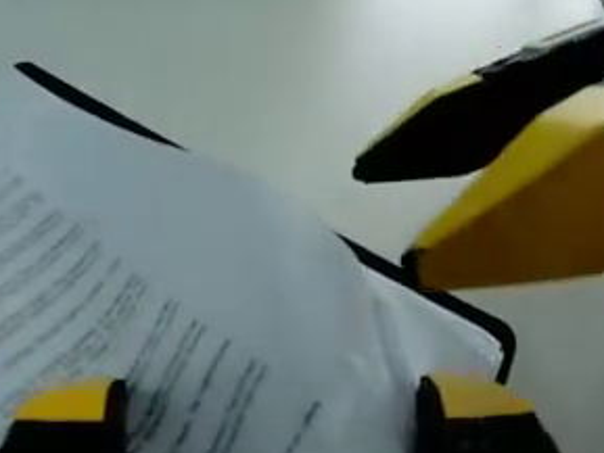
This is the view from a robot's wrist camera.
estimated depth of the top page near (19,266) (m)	0.139
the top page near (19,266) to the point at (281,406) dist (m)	0.105
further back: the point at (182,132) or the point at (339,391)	point at (182,132)
